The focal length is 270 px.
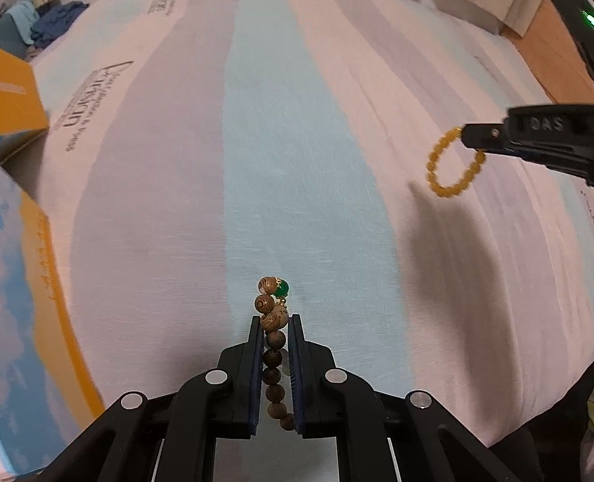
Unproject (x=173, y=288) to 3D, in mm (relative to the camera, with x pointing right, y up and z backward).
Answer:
(-94, -36, -192)

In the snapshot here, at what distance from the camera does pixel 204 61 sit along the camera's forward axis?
0.357m

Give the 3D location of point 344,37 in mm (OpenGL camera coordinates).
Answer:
(112, 447, -472)

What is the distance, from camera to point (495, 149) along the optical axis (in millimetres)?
147

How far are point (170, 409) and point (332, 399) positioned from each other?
4.8 cm

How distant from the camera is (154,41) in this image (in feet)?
1.324

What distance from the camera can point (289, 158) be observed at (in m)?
0.263

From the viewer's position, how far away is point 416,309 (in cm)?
21.4

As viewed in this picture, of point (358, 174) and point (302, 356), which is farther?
point (358, 174)

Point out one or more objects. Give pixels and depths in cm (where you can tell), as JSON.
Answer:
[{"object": "wooden floor", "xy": [556, 58]}, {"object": "brown wooden bead bracelet", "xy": [272, 312]}, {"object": "yellow bracelet", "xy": [453, 166]}, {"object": "striped bed cover", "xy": [277, 169], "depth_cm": 25.5}]

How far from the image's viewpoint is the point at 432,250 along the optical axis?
241 mm

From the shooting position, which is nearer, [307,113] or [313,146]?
[313,146]

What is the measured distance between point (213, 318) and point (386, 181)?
209 mm

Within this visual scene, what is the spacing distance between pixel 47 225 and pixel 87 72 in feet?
1.281

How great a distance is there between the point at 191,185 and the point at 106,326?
145 mm

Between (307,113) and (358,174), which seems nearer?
(358,174)

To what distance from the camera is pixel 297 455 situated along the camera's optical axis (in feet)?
0.502

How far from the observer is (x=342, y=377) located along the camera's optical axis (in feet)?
0.240
